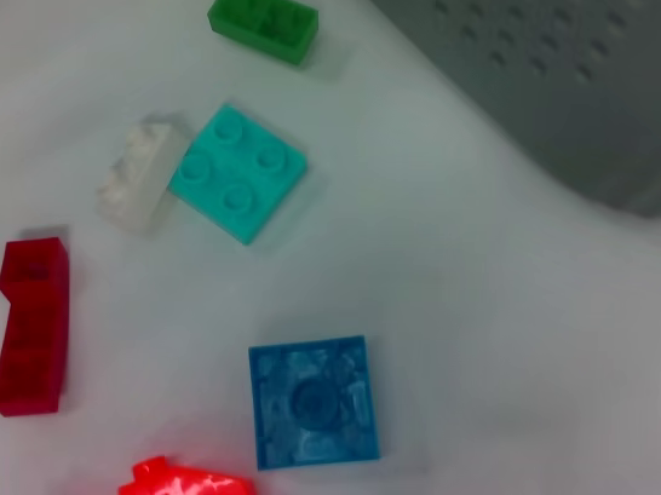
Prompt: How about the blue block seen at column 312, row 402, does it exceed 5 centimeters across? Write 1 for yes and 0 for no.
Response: 0

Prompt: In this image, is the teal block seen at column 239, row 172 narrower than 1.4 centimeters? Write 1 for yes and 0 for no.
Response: 0

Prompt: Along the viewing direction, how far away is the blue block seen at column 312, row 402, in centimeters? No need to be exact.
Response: 19 centimeters.

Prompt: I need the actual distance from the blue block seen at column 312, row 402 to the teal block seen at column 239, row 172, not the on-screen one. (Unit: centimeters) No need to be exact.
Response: 7 centimeters.

